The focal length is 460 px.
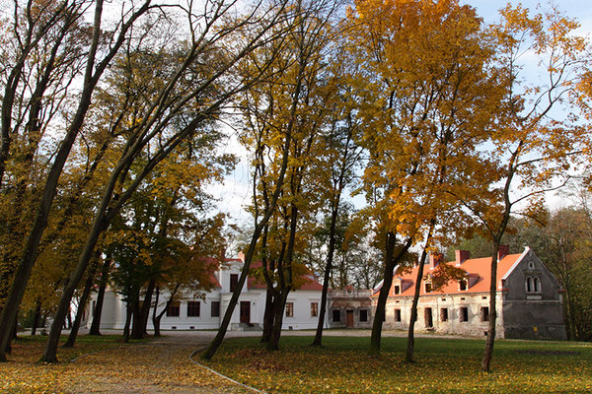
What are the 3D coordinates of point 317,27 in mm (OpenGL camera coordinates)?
(664, 5329, -14500)

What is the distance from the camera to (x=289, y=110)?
52.1 feet

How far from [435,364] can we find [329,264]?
702 centimetres

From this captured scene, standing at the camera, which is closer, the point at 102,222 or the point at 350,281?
the point at 102,222

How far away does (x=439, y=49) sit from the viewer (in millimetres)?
12984

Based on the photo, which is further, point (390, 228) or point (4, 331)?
point (390, 228)

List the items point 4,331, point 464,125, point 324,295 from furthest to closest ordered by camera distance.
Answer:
point 324,295 > point 464,125 > point 4,331

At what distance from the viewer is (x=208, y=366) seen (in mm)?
11875

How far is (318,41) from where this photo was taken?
627 inches

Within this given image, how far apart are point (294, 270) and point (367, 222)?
570 cm

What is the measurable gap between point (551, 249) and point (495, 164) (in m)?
34.2

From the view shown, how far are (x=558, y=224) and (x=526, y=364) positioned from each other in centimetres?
2493

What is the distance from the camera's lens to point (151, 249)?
21.2 metres

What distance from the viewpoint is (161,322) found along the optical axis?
1665 inches

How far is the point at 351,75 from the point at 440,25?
3891mm

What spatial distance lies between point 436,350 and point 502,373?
779 cm

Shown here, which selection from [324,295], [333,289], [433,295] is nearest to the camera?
[324,295]

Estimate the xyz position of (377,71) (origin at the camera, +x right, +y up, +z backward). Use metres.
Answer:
(2.67, 4.13, -15.22)

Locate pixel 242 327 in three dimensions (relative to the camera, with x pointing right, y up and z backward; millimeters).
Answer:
(-5018, -12199, -43219)

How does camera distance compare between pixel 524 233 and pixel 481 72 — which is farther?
pixel 524 233

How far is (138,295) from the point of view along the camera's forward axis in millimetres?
23578

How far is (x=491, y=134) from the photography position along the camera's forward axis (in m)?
12.1

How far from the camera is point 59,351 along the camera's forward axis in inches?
627
